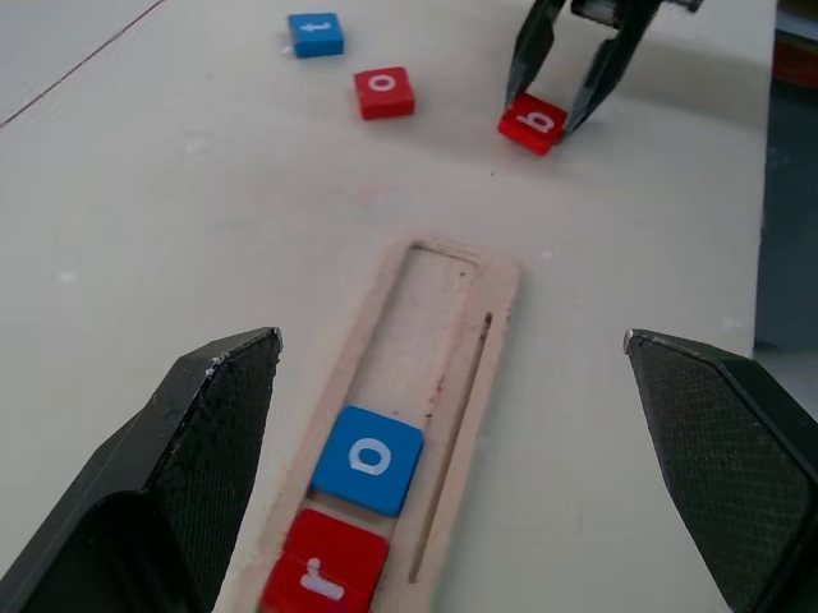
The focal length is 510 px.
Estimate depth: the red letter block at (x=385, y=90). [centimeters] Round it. Approx. 28 cm.
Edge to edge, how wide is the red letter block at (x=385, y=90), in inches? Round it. Approx. 1 in.
